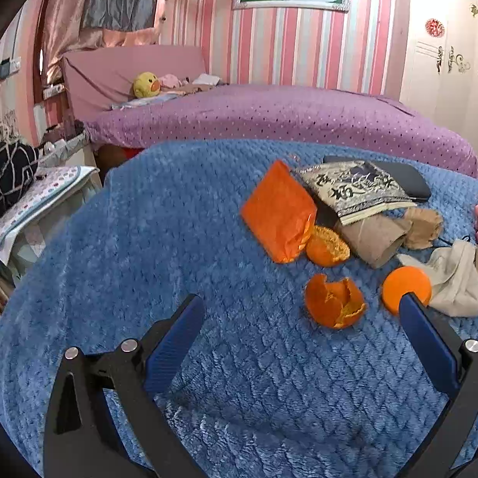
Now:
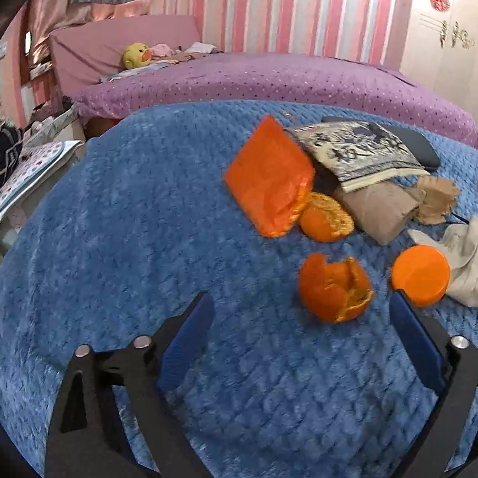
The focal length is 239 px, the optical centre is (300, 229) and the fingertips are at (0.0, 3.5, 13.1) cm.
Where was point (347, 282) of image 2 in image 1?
[345, 297]
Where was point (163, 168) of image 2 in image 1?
[185, 202]
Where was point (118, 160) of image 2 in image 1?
[141, 192]
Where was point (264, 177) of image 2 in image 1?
[275, 213]
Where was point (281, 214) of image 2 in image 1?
[290, 243]
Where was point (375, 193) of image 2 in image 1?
[367, 225]
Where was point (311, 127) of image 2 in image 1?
[314, 168]
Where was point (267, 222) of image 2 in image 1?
[279, 250]
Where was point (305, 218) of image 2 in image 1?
[310, 247]
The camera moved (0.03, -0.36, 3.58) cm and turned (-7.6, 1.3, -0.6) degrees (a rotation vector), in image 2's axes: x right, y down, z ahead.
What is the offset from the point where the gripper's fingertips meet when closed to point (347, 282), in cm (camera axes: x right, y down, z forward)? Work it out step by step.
In image 1: (345, 297)
Lens distortion: too large to triangulate
Depth ≈ 12.6 cm
Right of the camera ≈ 2.6 cm
Down from the camera ≈ 2.9 cm
Offset = (right, down, depth) − fingertips = (2.6, 2.9, 12.6) − (0.0, 3.5, 13.1) = (2.6, -0.6, -0.5) cm
If I closed now, would that point be between the fingertips? maybe
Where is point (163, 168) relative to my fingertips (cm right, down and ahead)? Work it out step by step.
In image 1: (185, 202)
Lens distortion: too large to triangulate
Depth ≈ 20.6 cm
Right of the camera ≈ -13.7 cm
Down from the camera ≈ -6.1 cm
Offset = (right, down, depth) − fingertips = (-13.7, -6.1, 20.6) − (0.0, 3.5, 13.1) = (-13.7, -9.6, 7.5) cm
If I closed now, would that point be between the fingertips? no
